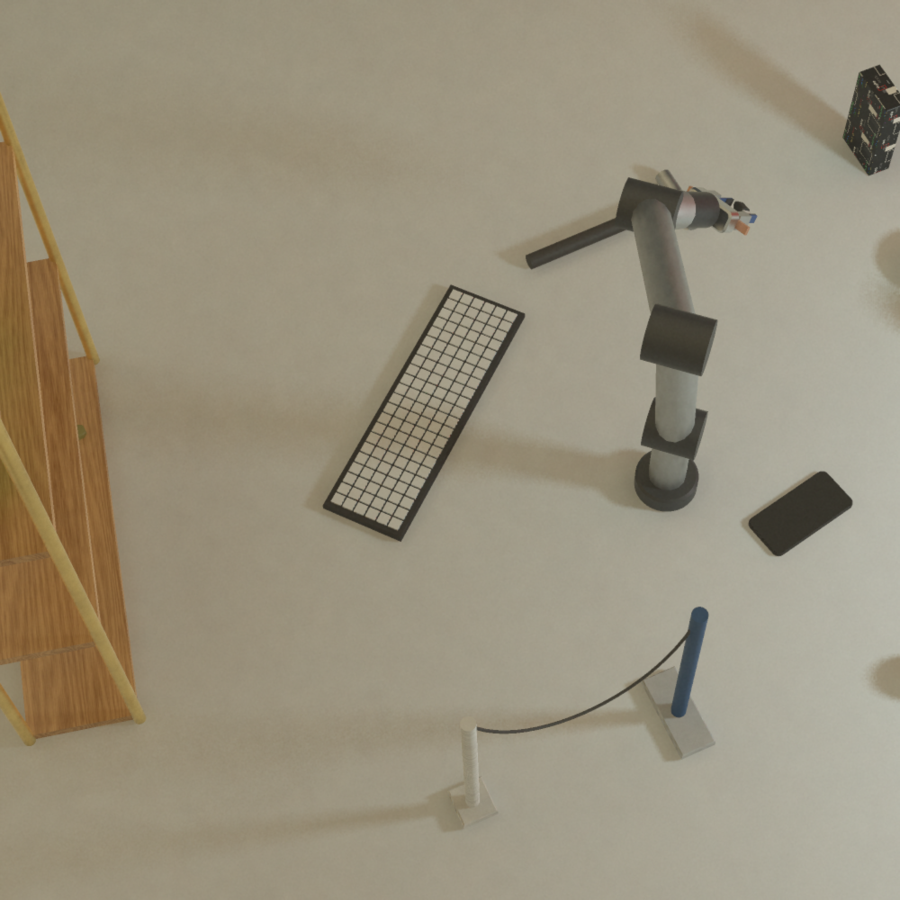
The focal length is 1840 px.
Give the depth of the spot at (337, 481) relative to the camera.
=> 2.76 metres
What is the distance between the camera and the keyboard at (424, 413)?
=> 2.80 metres
What depth does the camera see the box at (873, 120) at?
=> 2.92 metres
How far into the scene is the spot at (723, 532), counting from the camera?
=> 2.71 metres
Need depth of the phone at (800, 513) from the camera.
=> 2.72 metres
Now find how far the phone at (800, 513) is from the box at (873, 120).
=> 0.67 metres
What's the distance between the spot at (337, 481) and the spot at (502, 25)?
=> 0.93 metres
